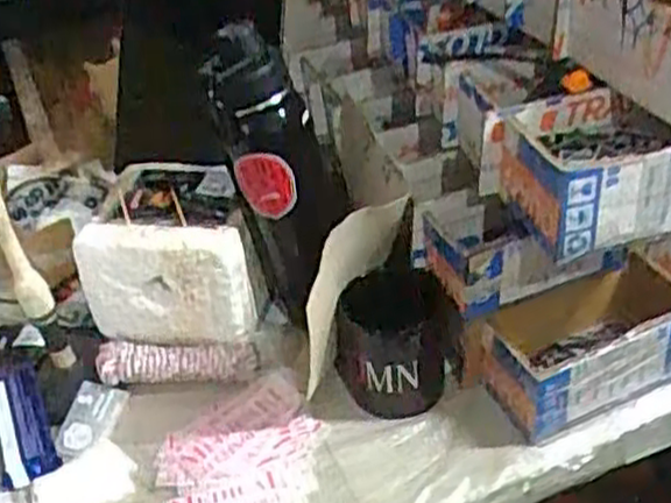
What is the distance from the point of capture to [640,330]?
66.3cm

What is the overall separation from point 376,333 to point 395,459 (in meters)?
0.103

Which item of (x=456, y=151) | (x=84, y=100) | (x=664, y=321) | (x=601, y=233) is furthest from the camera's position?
(x=84, y=100)

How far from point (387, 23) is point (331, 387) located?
0.356m

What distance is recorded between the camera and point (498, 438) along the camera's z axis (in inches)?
27.71

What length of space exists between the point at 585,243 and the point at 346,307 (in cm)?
21.6

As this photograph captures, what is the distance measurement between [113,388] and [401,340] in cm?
25.8

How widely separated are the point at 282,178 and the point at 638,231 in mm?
284

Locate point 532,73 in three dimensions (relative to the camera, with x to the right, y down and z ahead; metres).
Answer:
(0.160, -0.144, 0.713)

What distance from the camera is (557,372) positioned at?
0.648 meters

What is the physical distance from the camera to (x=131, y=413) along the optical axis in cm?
78.0

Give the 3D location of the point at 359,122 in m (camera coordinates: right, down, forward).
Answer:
(0.021, -0.115, 0.793)

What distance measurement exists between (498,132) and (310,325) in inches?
7.94

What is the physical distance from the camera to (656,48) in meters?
0.586

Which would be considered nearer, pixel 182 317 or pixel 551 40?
pixel 551 40

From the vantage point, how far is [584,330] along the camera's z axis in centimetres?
77.0

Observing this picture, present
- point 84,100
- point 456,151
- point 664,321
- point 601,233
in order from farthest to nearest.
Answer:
point 84,100 > point 456,151 > point 664,321 > point 601,233

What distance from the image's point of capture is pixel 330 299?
27.18 inches

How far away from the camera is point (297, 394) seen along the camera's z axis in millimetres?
750

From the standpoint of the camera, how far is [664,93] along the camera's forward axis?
0.596m

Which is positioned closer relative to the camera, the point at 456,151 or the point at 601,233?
the point at 601,233

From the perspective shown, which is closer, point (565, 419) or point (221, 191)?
point (565, 419)

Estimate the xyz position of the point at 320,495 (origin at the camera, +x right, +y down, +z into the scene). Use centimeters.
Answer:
(-1.1, 18.7, 68.1)
